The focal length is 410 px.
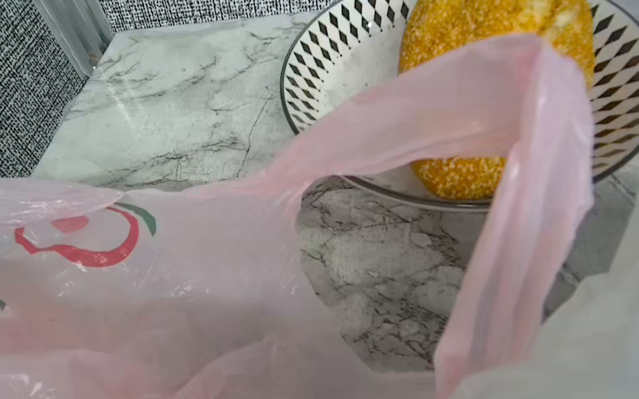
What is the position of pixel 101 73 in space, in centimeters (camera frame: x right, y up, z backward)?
(-20.1, 10.8, -35.7)

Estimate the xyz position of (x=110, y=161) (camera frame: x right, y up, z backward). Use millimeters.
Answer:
(-157, 26, -288)

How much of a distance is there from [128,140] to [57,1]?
0.693ft

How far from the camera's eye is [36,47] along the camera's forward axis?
0.380 meters

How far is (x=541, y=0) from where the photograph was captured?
8.38 inches

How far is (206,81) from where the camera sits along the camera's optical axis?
0.332 metres

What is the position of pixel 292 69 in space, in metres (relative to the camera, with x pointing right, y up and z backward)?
(-0.019, 0.078, -0.268)

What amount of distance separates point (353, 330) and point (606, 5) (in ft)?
0.774

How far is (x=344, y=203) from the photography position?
0.798ft

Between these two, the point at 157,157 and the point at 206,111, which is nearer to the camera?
the point at 157,157

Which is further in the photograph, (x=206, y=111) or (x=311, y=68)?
(x=206, y=111)

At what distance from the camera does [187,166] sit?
275mm

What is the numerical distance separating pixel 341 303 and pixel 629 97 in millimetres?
182

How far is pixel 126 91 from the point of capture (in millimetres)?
337

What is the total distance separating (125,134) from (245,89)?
99mm

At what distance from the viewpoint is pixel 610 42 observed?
0.262 meters

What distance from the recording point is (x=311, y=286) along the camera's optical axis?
0.206 m

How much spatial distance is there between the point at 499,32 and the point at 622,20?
4.22 inches

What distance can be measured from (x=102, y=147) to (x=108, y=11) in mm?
213

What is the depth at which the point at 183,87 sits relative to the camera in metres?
0.332
